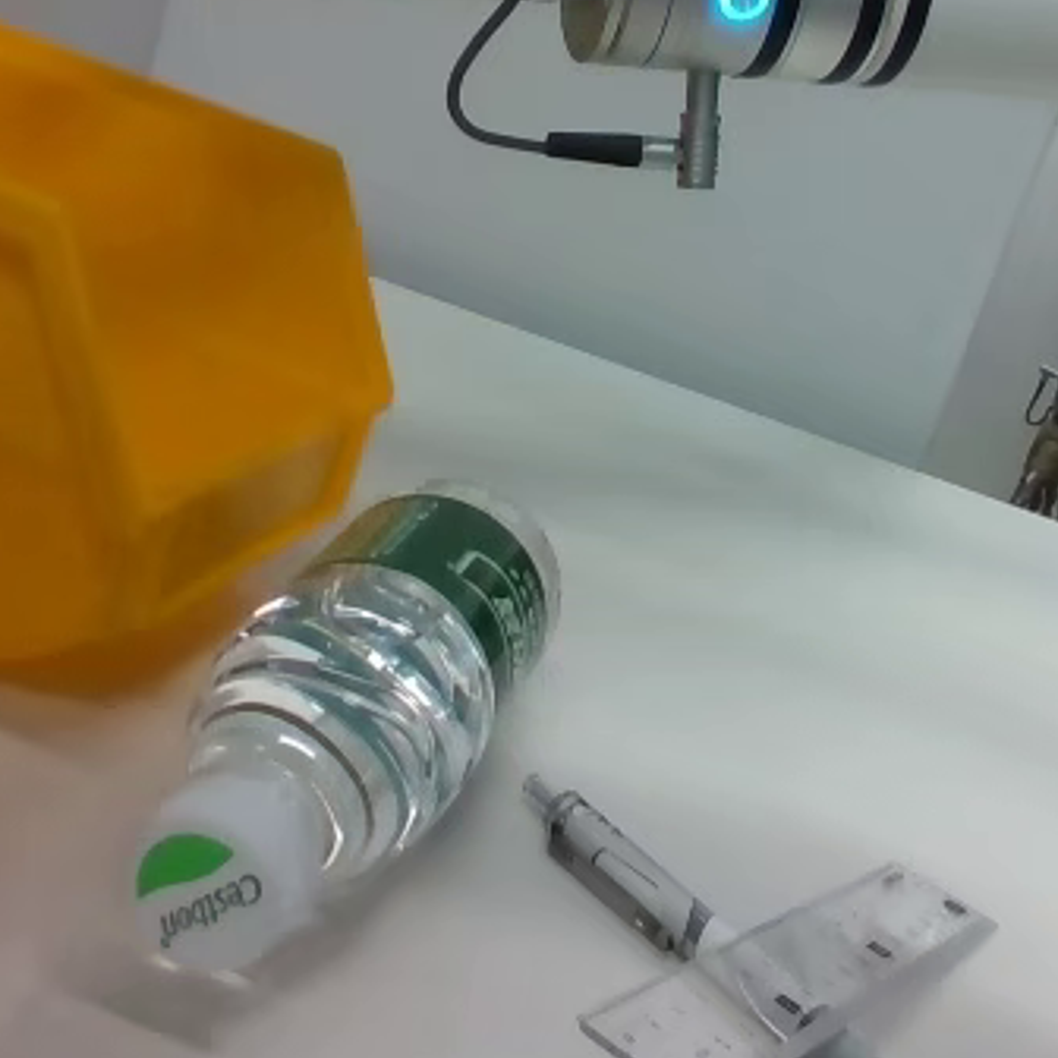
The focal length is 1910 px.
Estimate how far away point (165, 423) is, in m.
0.547
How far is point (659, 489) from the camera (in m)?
0.725
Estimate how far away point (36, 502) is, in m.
0.426
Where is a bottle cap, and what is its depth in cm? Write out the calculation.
Location: (231, 858)
Edges: (228, 773), (228, 971)
Size in the image = 971 - 773 = 198 px
Physical size: about 3.5 cm
Depth = focal length * physical size / size in the image = 1910 * 3.5 / 198 = 33.8 cm
